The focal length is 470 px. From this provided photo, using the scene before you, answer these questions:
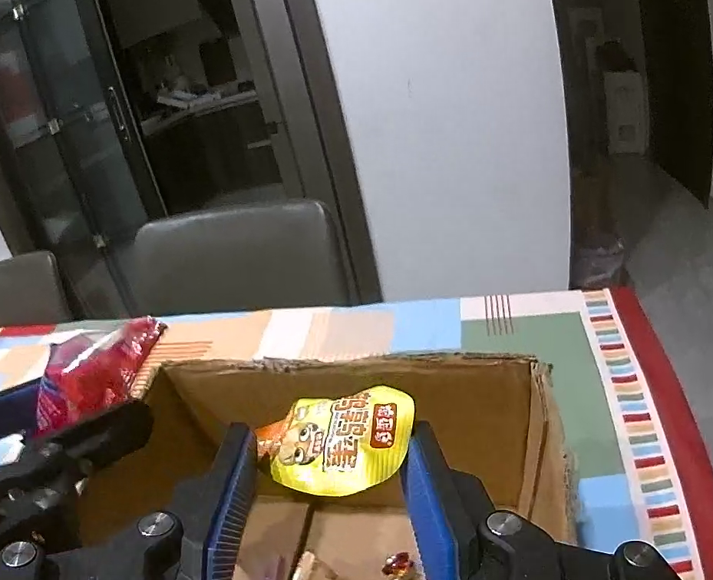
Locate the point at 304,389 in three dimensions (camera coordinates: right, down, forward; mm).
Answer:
(-30, 57, 268)

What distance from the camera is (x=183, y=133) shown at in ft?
10.755

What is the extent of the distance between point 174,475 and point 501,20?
1.176m

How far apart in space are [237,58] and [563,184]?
10.100ft

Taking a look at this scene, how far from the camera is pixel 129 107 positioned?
1.395m

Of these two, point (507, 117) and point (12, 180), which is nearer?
point (507, 117)

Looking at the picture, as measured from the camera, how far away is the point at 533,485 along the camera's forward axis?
0.236 meters

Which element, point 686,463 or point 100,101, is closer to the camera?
point 686,463

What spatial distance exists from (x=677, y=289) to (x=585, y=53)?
218.8cm

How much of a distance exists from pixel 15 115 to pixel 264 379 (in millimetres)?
1925

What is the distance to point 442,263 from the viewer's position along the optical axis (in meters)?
1.412

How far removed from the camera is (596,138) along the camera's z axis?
2.938 m

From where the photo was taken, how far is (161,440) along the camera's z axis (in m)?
0.274

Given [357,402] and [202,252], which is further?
[202,252]

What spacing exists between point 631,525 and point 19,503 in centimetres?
35.5

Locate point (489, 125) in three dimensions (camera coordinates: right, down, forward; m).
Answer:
(0.352, -0.432, 1.162)

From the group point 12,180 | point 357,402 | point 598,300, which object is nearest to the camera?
point 357,402

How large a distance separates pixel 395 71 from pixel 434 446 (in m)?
1.188

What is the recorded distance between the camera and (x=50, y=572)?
2.37 inches

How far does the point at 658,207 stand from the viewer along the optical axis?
2181mm

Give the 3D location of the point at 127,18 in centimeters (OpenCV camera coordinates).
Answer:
(-180.1, -221.0, 303.1)

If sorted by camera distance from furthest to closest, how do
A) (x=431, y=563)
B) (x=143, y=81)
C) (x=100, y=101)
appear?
(x=143, y=81)
(x=100, y=101)
(x=431, y=563)

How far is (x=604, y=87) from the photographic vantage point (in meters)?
2.723
